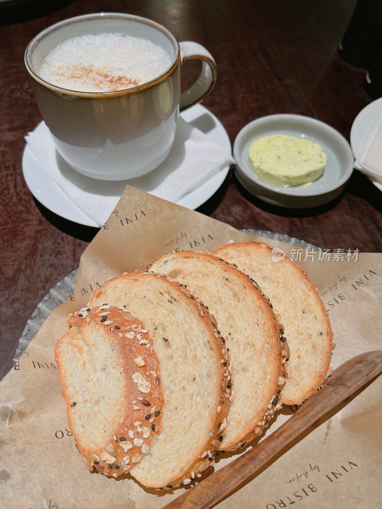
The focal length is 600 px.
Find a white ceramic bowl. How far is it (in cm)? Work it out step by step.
Location: (298, 129)
Edge pixels: (233, 149), (352, 171)
Size in the image = √((352 - 233)² + (171 - 149)²) = 121 px
Physical size ≈ 9.1 cm
Distance = focal length · physical size / size in the image = 600 · 9.1 / 121 = 45.1 cm
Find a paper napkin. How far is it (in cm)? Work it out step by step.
Location: (157, 182)
Edge pixels: (52, 178), (232, 161)
Size in the image = √((232 - 52)² + (178 - 161)²) = 181 px
Physical size ≈ 12.6 cm
Distance = focal length · physical size / size in the image = 600 · 12.6 / 181 = 41.8 cm
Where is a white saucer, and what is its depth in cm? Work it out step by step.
Location: (79, 217)
Edge pixels: (34, 194), (230, 148)
Size in the image = √((230 - 34)² + (194 - 148)²) = 201 px
Physical size ≈ 13.9 cm
Distance = focal length · physical size / size in the image = 600 · 13.9 / 201 = 41.5 cm
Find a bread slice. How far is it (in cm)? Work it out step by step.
Location: (179, 375)
Edge pixels: (156, 274), (197, 476)
Size in the image = √((197 - 156)² + (476 - 274)²) = 206 px
Physical size ≈ 11.1 cm
Distance = focal length · physical size / size in the image = 600 · 11.1 / 206 = 32.3 cm
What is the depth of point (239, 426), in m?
0.33
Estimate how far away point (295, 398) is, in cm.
33.9
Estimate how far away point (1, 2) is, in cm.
57.4
